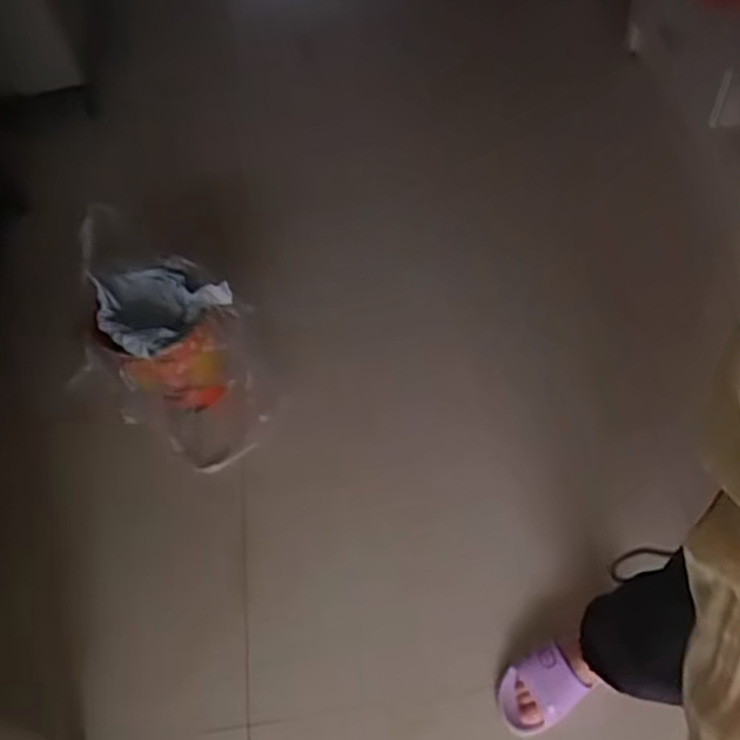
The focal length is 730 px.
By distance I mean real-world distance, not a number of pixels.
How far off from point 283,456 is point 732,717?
1242 millimetres

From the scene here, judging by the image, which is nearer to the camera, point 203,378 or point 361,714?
point 361,714

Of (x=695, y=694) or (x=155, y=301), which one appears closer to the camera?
(x=695, y=694)

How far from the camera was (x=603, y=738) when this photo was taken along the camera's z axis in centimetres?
111.6

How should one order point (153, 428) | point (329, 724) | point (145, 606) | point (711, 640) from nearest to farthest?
point (711, 640)
point (329, 724)
point (145, 606)
point (153, 428)

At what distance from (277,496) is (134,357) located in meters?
0.39

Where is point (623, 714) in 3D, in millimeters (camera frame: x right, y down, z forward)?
(387, 526, 1118)

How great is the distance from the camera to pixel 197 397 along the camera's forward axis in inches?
56.11

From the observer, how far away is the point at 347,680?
3.878 ft

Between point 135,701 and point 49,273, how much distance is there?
3.132 feet

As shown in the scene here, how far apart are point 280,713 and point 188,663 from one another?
7.09 inches

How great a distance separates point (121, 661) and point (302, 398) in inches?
23.59

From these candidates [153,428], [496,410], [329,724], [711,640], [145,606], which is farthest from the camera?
[496,410]

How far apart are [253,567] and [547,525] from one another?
0.84 m

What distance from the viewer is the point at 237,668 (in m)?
1.23

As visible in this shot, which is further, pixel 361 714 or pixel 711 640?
pixel 361 714

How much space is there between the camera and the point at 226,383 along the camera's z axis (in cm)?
143.0

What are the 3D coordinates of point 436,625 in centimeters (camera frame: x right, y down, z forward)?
(11.5, 44.3, 127.0)

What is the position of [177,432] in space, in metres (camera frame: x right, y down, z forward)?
(-0.380, 0.124, 1.449)

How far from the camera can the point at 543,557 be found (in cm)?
186.2

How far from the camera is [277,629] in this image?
129.9cm

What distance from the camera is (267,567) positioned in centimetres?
137.2

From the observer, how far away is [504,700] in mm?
1114
